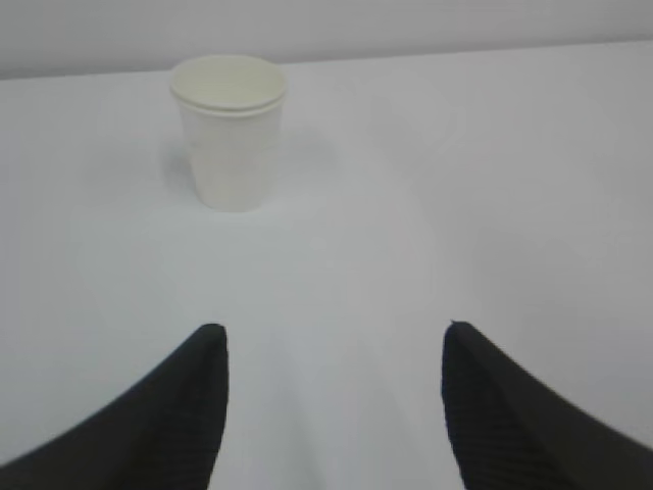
Q1. How far away from the viewer does the cup sit? Tell me briefly. It may not be in the frame, in which case answer 'not visible'.
A1. Maybe 29.2 cm.

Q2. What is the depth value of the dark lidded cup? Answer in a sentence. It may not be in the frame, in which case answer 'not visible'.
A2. not visible

Q3. the depth at the spot at pixel <114, 114>? Tell me briefly.
A3. Roughly 42.7 cm.

